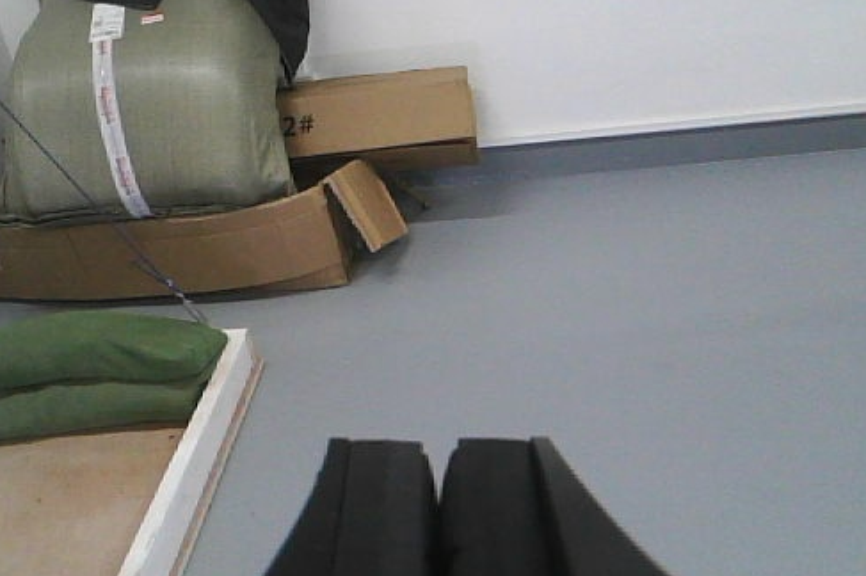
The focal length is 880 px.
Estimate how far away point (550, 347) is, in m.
1.758
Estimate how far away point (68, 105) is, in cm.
189.2
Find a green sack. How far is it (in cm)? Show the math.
Position in the image: (73, 344)
Edge pixels: (88, 312), (90, 380)
Size in the image = √((90 - 88)² + (380 - 312)²) = 68 px
Real size ≈ 12.8 cm
Distance from the camera = focal length · real size / size in the image = 880 · 12.8 / 68 = 165.6 cm
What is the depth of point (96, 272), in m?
2.066
